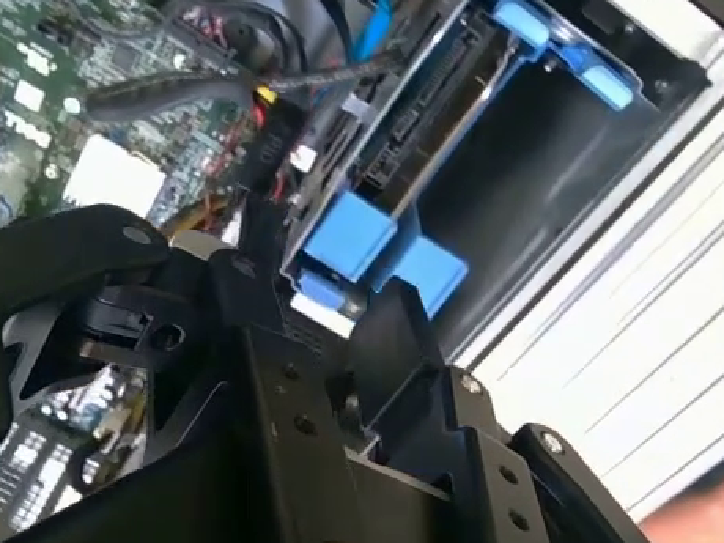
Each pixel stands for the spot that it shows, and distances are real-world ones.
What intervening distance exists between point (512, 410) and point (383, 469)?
0.359 m

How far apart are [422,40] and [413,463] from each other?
0.453 ft

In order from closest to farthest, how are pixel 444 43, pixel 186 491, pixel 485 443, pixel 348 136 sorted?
pixel 186 491 < pixel 485 443 < pixel 444 43 < pixel 348 136

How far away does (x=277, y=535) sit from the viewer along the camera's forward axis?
64 millimetres

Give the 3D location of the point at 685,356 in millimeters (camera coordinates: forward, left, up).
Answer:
(410, -204, -54)

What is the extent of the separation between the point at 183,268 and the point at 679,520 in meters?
0.623

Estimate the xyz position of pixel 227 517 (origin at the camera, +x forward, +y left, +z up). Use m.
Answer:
(0.072, 0.016, -0.029)

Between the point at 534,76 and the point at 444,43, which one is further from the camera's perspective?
the point at 534,76

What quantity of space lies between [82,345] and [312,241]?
0.116 metres

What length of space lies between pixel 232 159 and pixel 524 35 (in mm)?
192

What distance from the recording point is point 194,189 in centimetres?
34.4

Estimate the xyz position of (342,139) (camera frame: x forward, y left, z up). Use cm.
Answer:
(24.9, 0.8, 5.2)

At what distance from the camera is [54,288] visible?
86 millimetres

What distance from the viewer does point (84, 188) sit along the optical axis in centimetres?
33.9

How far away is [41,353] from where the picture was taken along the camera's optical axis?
0.097m

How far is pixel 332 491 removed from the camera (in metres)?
0.073

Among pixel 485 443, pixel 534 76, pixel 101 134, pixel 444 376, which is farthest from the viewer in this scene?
pixel 101 134

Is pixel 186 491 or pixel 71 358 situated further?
pixel 71 358

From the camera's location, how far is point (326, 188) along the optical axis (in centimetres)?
22.0

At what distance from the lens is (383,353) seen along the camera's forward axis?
0.465 feet

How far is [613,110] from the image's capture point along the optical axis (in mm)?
223

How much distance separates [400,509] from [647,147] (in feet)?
0.484

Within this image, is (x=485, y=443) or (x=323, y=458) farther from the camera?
(x=485, y=443)
